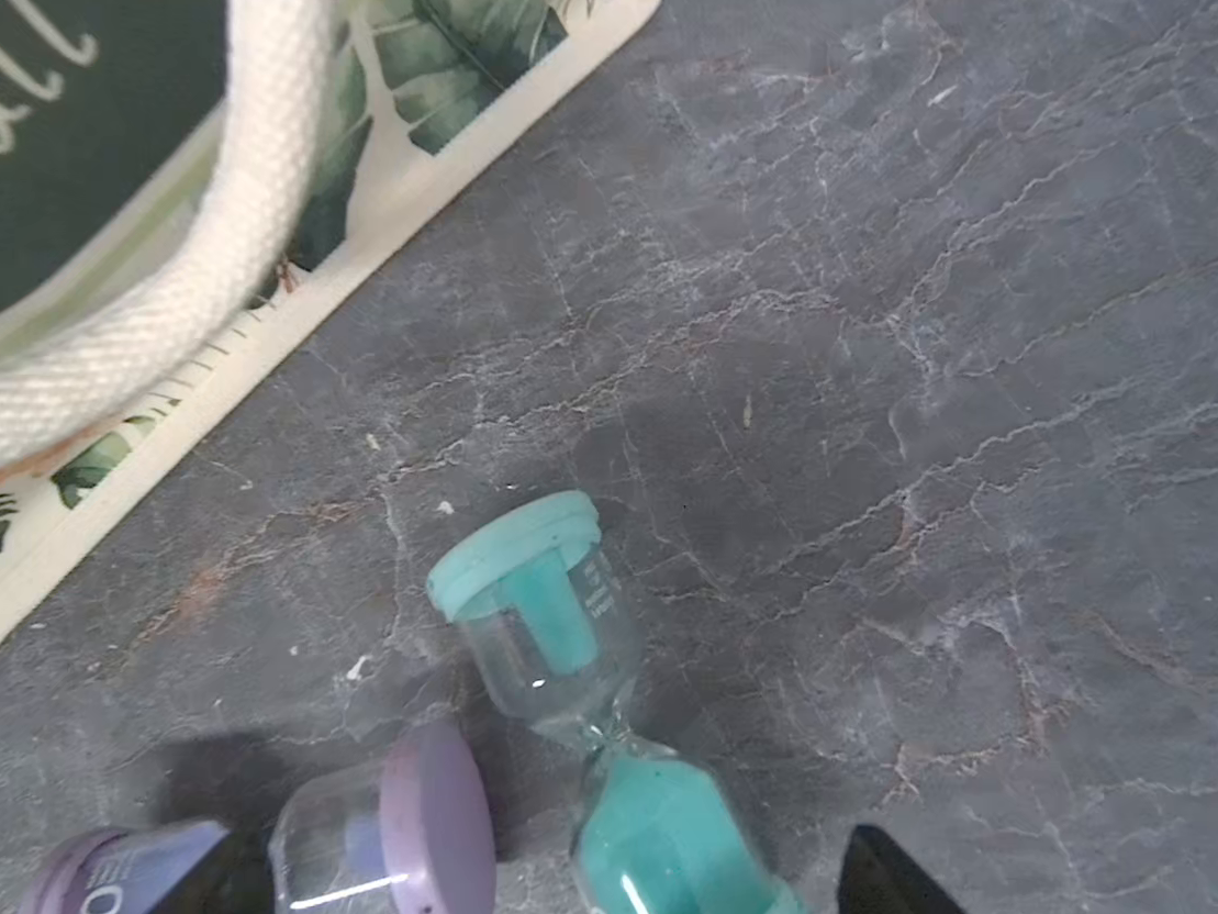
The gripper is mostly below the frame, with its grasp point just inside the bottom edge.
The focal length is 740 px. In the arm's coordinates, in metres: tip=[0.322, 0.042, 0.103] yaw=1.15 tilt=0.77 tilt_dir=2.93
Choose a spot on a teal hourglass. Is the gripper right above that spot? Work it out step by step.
Teal hourglass: at (647, 854)
Where the gripper would land: (620, 824)
Gap right in the picture ≈ 0.006 m
Gap up in the picture ≈ -0.005 m
Picture right, in the arm's axes = (cos(yaw), sin(yaw)) = (cos(1.15), sin(1.15)) = (0.408, 0.913)
Picture up, in the arm's axes = (-sin(yaw), cos(yaw)) = (-0.913, 0.408)
Move = gap right × picture right + gap up × picture up = 0.006 × (0.408, 0.913) + (-0.005) × (-0.913, 0.408) = (0.007, 0.003) m
Target = tip + move = (0.322, 0.042) + (0.007, 0.003) = (0.329, 0.045) m
Distance to move = √(0.007² + 0.003²) = 0.008 m
Lined up (within 0.02 m)? 0.008 < 0.02, so yes
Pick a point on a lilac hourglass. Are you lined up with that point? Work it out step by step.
Lilac hourglass: at (435, 846)
Where the gripper would land: (620, 824)
Gap right in the picture ≈ -0.037 m
Gap up in the picture ≈ -0.005 m
Picture right, in the arm's axes = (cos(yaw), sin(yaw)) = (cos(1.15), sin(1.15)) = (0.408, 0.913)
Picture up, in the arm's axes = (-sin(yaw), cos(yaw)) = (-0.913, 0.408)
Move = gap right × picture right + gap up × picture up = -0.037 × (0.408, 0.913) + (-0.005) × (-0.913, 0.408) = (-0.011, -0.036) m
Target = tip + move = (0.322, 0.042) + (-0.011, -0.036) = (0.311, 0.006) m
Distance to move = √((-0.011)² + (-0.036)²) = 0.038 m
Lined up (within 0.02 m)? 0.038 ≥ 0.02, so no
